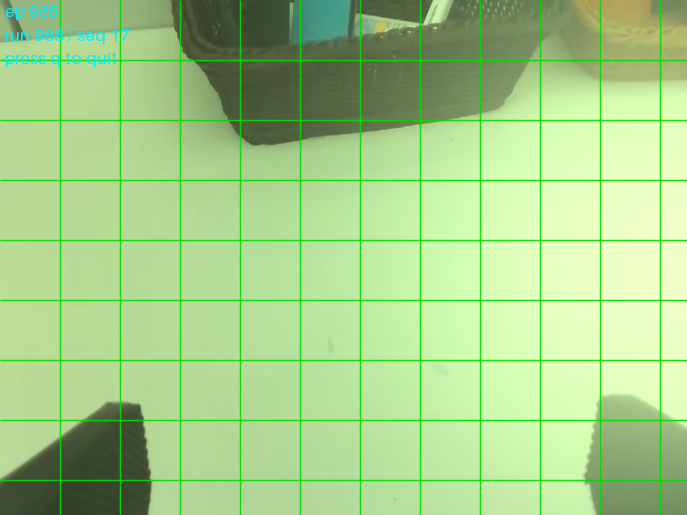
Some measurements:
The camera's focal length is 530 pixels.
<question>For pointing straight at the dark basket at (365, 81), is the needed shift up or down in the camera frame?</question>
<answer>up</answer>
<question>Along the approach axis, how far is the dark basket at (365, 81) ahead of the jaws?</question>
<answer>around 14.6 inches</answer>
